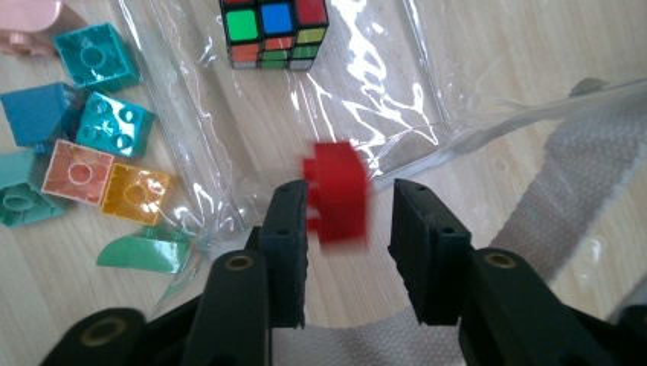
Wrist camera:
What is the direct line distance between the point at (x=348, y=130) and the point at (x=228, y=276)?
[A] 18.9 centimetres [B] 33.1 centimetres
A
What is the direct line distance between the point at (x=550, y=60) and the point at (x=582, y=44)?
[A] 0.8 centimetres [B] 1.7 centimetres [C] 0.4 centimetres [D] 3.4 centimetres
D
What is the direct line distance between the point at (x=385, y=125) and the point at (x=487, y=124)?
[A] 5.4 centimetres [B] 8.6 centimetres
B
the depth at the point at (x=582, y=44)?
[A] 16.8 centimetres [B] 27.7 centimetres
B
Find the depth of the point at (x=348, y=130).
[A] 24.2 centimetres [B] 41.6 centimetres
A
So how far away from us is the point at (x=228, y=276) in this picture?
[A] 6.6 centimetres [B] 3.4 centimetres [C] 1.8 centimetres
A
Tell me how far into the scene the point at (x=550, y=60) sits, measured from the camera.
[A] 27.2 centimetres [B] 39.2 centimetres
A
